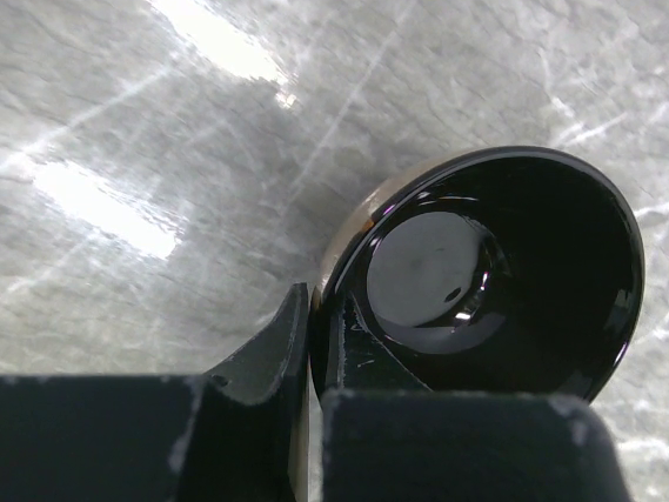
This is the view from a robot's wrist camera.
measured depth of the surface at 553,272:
6.8 inches
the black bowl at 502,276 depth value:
7.5 inches
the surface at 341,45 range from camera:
6.6 inches
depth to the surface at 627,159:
8.1 inches
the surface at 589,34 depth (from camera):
7.3 inches
